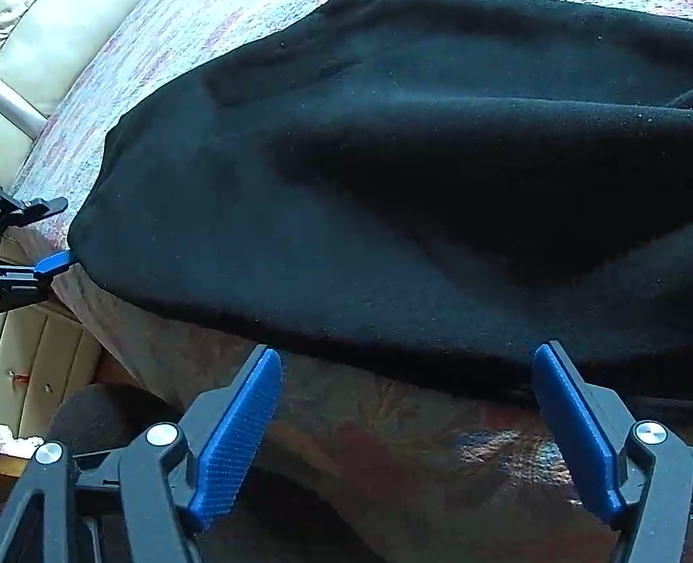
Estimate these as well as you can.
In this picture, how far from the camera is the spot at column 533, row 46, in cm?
16.7 cm

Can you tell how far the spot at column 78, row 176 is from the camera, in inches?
21.0 in

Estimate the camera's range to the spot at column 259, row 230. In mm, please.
221 mm

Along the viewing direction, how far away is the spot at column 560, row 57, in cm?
15.8 cm

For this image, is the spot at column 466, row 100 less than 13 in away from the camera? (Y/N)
Y

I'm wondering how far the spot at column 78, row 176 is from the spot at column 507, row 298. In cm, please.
62.7 cm

